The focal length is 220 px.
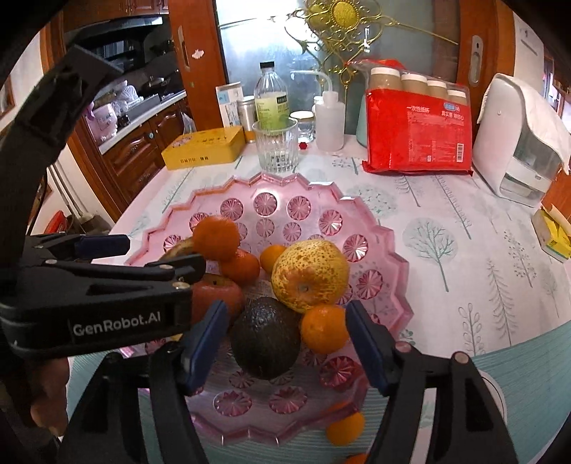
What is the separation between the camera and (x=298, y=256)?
18.3 centimetres

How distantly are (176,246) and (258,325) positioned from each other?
0.128 meters

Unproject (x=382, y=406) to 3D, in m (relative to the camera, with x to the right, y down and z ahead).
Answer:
(0.092, 0.153, 0.152)

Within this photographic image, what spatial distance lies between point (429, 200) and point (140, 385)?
43.0 cm

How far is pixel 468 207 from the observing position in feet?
1.004

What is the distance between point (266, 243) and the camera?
269 mm

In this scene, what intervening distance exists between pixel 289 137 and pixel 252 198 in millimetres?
161

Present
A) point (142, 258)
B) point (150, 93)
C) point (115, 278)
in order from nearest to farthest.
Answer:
point (115, 278)
point (142, 258)
point (150, 93)

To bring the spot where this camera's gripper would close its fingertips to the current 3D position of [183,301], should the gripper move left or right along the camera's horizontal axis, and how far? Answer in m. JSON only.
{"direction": "left", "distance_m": 0.044}

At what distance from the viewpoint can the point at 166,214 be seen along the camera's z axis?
0.239 metres

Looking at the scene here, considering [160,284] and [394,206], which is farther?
[394,206]

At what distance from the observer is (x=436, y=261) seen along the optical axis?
24.5 centimetres

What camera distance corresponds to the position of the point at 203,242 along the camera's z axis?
196 millimetres

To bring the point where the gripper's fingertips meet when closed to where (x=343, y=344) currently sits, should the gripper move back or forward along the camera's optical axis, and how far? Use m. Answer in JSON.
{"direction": "forward", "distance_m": 0.026}

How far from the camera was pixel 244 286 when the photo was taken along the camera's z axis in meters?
0.229

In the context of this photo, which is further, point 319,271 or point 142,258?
point 142,258

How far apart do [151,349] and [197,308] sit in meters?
0.064

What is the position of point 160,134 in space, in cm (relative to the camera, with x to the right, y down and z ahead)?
(-88.4, -77.9, 119.4)

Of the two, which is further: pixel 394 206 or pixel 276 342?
pixel 394 206

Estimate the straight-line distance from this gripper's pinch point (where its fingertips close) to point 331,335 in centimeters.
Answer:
5.1

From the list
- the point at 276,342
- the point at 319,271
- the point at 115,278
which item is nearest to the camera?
the point at 115,278

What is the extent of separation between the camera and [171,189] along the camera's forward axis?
1.299 ft

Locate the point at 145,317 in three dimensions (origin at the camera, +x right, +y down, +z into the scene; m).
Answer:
(-0.054, 0.028, 0.068)

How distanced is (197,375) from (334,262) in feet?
0.449

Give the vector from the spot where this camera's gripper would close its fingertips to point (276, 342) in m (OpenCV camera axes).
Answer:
(-0.009, 0.035, 0.020)

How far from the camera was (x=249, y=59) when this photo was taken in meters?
0.395

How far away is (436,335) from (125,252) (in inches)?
13.03
